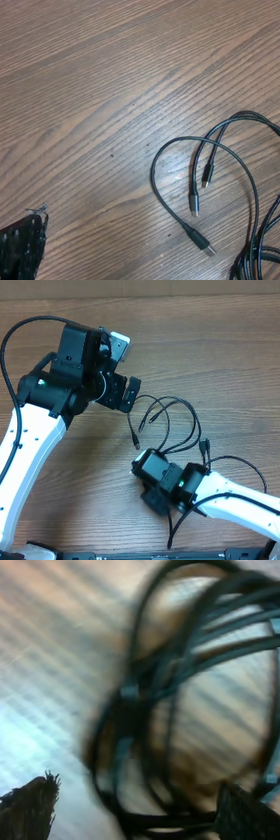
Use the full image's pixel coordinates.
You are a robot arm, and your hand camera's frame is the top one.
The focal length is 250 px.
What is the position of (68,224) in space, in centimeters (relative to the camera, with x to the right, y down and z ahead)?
(-8.4, 10.0, 31.2)

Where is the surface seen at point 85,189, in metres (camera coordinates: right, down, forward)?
(-0.066, 0.060, 0.319)

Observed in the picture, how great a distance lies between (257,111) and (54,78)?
0.277m

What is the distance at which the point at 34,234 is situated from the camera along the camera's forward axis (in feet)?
0.307

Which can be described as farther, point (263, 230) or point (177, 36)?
point (177, 36)

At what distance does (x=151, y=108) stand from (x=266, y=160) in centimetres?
16.8

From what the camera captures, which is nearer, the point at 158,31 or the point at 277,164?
the point at 277,164

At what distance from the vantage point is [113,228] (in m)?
0.309

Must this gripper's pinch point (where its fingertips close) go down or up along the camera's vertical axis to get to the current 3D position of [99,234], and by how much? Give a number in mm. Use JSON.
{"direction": "down", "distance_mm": 79}

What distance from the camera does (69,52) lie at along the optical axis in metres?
0.355

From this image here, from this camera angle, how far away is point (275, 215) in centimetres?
30.5

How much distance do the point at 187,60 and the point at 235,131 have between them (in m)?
0.119

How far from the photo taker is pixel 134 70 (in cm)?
34.8

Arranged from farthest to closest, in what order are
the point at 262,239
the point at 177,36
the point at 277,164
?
the point at 177,36
the point at 277,164
the point at 262,239

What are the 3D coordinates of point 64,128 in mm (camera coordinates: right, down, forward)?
(-95, -15, 335)

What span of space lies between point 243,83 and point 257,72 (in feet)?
0.095

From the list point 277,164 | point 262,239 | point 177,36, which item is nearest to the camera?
point 262,239

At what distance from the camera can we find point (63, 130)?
33.4cm

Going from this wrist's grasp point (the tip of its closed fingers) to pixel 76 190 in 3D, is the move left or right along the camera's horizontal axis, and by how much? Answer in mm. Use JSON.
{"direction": "left", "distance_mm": 87}

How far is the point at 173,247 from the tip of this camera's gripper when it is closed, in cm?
23.1

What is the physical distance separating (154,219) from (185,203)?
0.139 ft

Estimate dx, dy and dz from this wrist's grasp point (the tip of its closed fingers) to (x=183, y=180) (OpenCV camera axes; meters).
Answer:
(0.045, 0.017, 0.223)

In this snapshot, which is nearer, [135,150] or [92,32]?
[135,150]

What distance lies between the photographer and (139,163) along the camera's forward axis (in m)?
0.323

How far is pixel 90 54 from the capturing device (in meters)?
0.354

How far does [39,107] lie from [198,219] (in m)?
0.246

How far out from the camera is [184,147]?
326 mm
